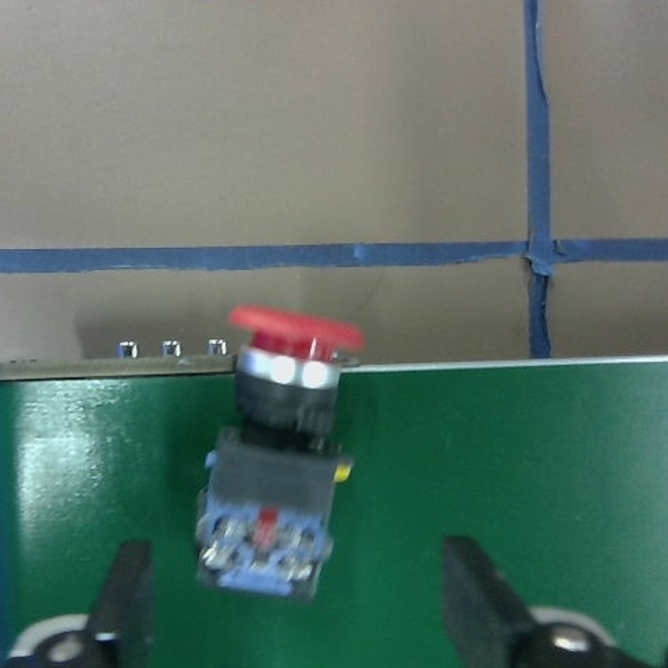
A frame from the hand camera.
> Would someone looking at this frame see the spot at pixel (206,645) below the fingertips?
yes
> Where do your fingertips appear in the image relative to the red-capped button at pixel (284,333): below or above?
below
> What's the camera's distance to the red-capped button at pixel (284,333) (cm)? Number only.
20.3
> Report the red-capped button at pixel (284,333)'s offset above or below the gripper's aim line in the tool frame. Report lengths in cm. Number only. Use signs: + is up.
5.3
